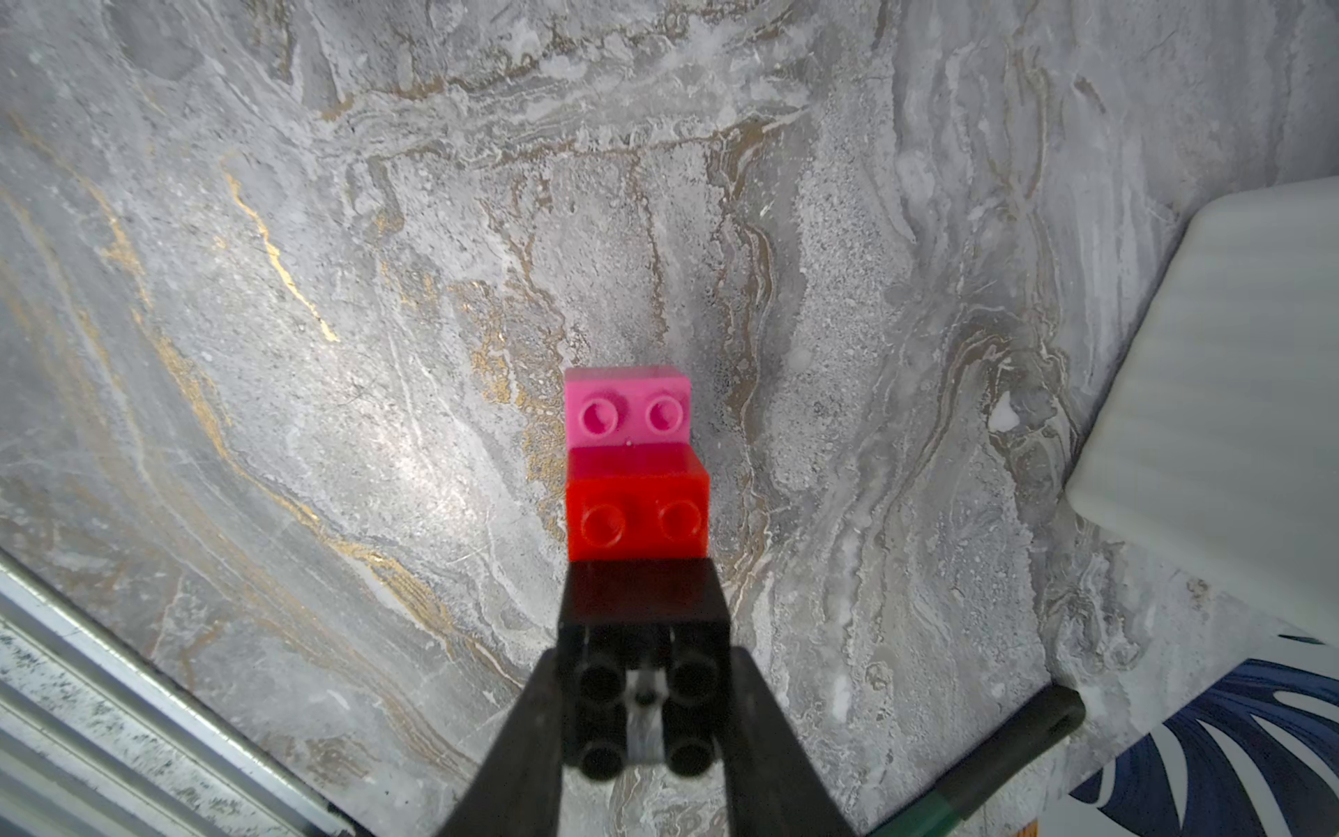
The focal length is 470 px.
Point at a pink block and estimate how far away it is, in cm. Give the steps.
Position in the image: (625, 405)
Edge pixels: (565, 408), (690, 406)
Size in pixels = √((690 - 565)² + (408 - 406)²) = 125 px
Actual size ≈ 2.9 cm
Depth = focal length × actual size / size in pixels = 470 × 2.9 / 125 = 10.9 cm
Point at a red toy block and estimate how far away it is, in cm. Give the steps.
Position in the image: (639, 492)
Edge pixels: (566, 503), (708, 500)
Size in pixels = √((708 - 566)² + (503 - 500)²) = 142 px
Actual size ≈ 3.0 cm
Depth = focal length × actual size / size in pixels = 470 × 3.0 / 142 = 9.9 cm
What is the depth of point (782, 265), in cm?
21.8
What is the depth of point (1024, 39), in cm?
21.6
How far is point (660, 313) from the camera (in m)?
0.212
